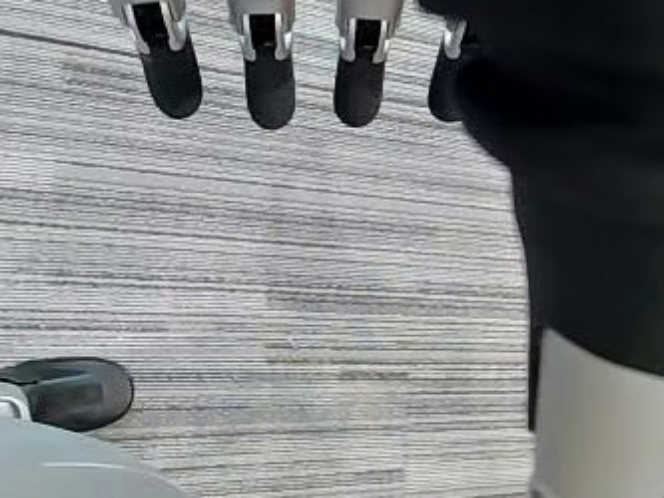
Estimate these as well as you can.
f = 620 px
Measure how far pixel (72, 381) and pixel (98, 335) are from each other.
Options: 9.3 cm | 4.8 cm | 2.5 cm

4.8 cm

Under 32 cm from the camera, pixel (174, 222)?
Options: No | Yes

No

Taking 200 cm as the threshold, is pixel (375, 321) beyond it from the camera?
Options: Yes | No

No

Is pixel (341, 391) nearer to the camera than pixel (72, 381), or the other way round?
Options: pixel (72, 381) | pixel (341, 391)

pixel (72, 381)

i need the depth for pixel (116, 78)
Options: 60.6 cm | 187.4 cm | 106.5 cm | 329.7 cm

60.6 cm

What's the distance to pixel (98, 335) from the camera position?
Options: 335.8 cm | 186.6 cm | 103.6 cm | 57.6 cm

57.6 cm

Please give distance of pixel (76, 341) from pixel (174, 222).
Options: 13.9 cm | 24.6 cm

13.9 cm

Depth of pixel (76, 341) from the viewer?
Options: 187.4 cm | 57.2 cm | 103.6 cm

57.2 cm

